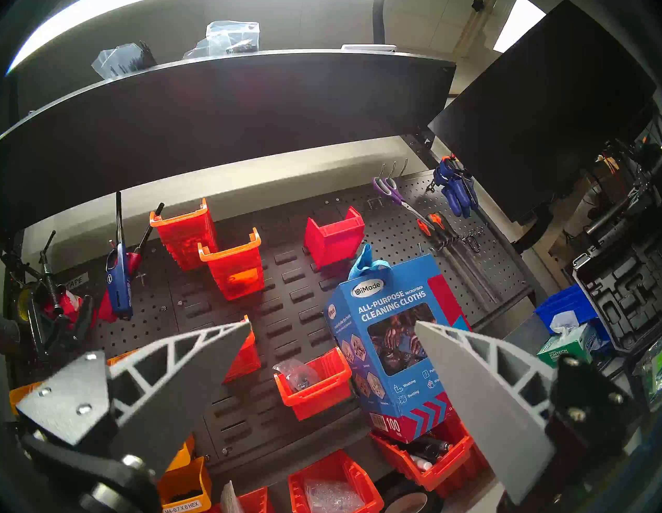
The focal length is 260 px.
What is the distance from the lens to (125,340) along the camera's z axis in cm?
45.6

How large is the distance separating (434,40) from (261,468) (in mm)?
2296

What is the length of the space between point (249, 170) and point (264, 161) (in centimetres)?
7.2

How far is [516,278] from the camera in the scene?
2.346 ft

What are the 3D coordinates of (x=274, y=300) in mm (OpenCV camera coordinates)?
(-125, 97, 558)

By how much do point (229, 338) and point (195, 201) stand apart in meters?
0.816

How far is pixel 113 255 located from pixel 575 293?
3.270 feet

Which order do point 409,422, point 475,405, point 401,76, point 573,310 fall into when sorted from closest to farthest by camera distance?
point 475,405, point 409,422, point 573,310, point 401,76

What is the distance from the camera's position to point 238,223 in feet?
2.085

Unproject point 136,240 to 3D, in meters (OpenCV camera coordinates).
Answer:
(-0.568, -0.048, 0.679)

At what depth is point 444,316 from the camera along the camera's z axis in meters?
0.391

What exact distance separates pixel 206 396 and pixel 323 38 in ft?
4.814

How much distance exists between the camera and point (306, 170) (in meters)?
0.928

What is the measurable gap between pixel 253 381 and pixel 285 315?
0.480 ft

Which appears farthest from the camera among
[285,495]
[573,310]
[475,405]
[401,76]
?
[401,76]

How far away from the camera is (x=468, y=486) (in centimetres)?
34.5

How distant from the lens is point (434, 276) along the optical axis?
42.2cm

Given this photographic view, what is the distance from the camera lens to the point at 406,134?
92.8 cm

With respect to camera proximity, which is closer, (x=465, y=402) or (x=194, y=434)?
(x=465, y=402)

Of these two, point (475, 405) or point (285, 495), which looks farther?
point (285, 495)

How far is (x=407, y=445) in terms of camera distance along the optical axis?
351 mm

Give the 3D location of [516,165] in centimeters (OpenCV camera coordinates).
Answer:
(44.9, -22.1, 55.5)

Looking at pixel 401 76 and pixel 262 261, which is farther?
pixel 401 76
